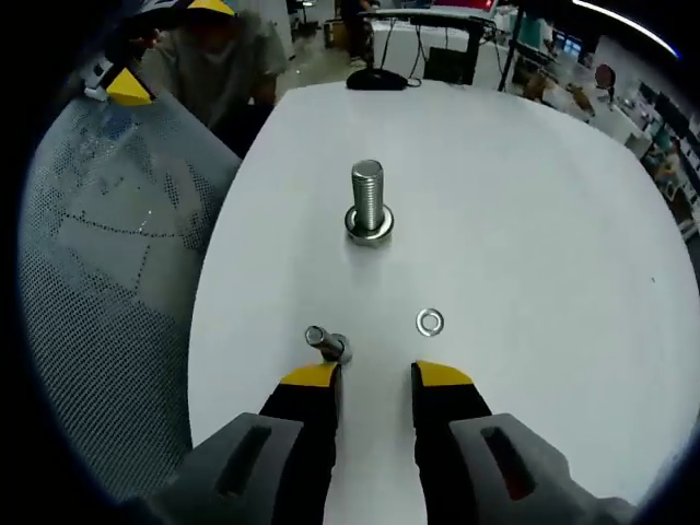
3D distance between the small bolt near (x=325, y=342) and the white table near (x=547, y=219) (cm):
26.5
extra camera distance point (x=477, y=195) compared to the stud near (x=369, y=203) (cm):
6.4
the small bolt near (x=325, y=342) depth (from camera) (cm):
9.6
